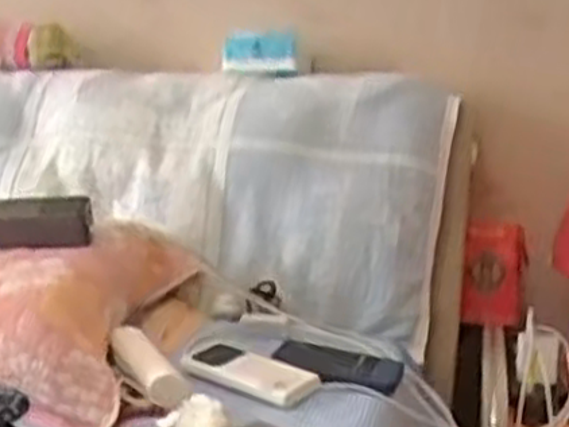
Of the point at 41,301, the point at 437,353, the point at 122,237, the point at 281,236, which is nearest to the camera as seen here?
the point at 41,301

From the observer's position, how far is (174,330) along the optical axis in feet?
3.823

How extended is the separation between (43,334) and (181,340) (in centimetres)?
23.8

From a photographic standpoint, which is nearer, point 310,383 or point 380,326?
point 310,383

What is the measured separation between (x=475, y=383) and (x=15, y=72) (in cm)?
83.2

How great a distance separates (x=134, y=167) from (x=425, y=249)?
1.341 ft

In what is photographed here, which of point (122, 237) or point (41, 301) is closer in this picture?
point (41, 301)

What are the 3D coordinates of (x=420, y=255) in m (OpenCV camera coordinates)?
(0.176, 0.054, 1.244)

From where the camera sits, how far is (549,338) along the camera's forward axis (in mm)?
1243

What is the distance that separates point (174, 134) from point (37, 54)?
0.953ft

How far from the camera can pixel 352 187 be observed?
4.111 feet

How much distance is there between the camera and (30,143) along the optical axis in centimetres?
134.2

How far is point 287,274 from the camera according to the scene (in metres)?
1.262

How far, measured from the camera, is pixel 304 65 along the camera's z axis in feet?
5.080

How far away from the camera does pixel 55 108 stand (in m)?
1.343

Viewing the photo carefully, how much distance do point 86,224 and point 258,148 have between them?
0.901 feet

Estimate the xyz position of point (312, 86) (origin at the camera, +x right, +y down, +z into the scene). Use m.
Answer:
(0.038, -0.175, 1.313)

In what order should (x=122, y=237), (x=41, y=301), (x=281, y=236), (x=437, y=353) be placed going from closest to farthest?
(x=41, y=301) < (x=122, y=237) < (x=281, y=236) < (x=437, y=353)

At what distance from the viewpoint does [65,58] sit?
1.432 metres

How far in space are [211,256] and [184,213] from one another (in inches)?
2.70

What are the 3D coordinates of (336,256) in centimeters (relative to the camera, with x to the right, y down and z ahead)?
(6.7, 5.6, 124.2)

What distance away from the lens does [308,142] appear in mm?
1282

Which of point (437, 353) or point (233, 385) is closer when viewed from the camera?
point (233, 385)
